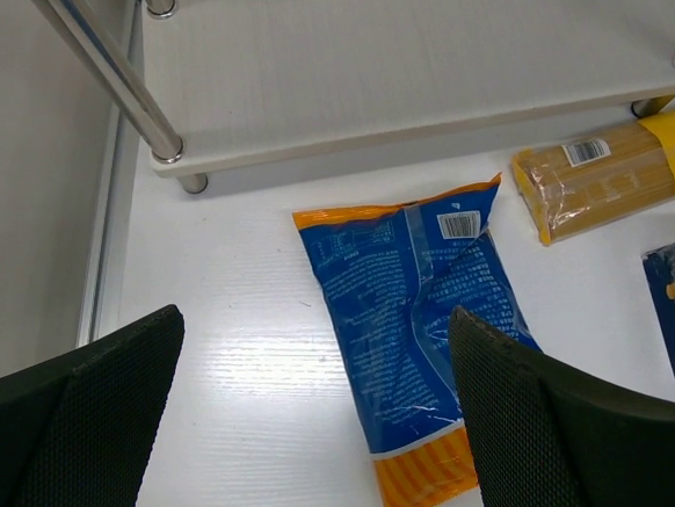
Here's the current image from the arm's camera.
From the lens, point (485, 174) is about 45.1 centimeters away.
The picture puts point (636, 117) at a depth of 46.3 centimeters.
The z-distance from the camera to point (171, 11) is 43.9 centimeters.
